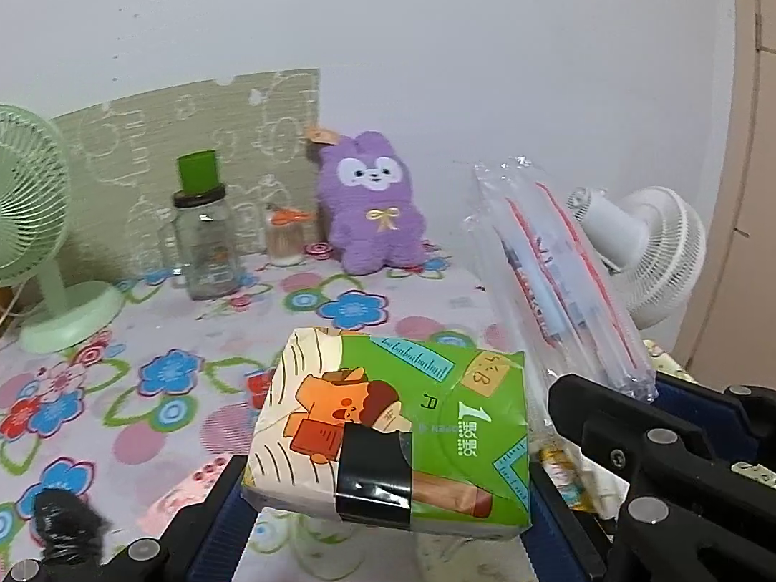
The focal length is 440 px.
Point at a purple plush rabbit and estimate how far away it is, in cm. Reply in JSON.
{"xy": [372, 214], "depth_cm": 56.4}
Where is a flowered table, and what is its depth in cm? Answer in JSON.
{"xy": [150, 422], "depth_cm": 35.5}
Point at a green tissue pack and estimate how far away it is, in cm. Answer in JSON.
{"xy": [390, 439], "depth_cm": 10.6}
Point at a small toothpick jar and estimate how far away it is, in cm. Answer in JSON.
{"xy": [286, 235], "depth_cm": 59.2}
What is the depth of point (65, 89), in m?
0.425
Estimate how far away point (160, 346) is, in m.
0.451
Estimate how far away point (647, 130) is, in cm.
77.0
